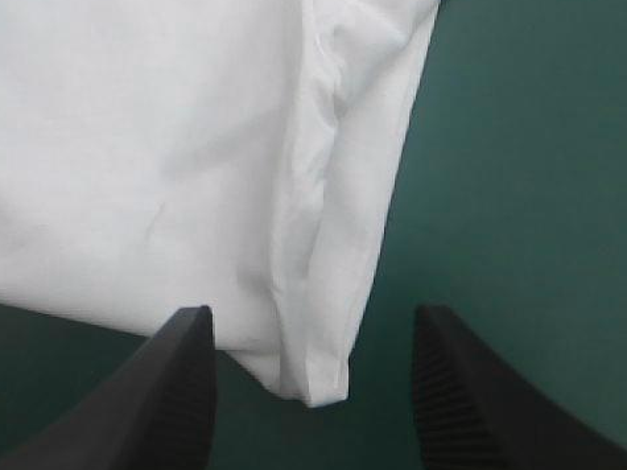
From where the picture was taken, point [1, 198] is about 23 centimeters away.
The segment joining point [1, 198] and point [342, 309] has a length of 12 centimeters.
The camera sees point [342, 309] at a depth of 21 centimeters.
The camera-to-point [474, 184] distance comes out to 21 centimeters.
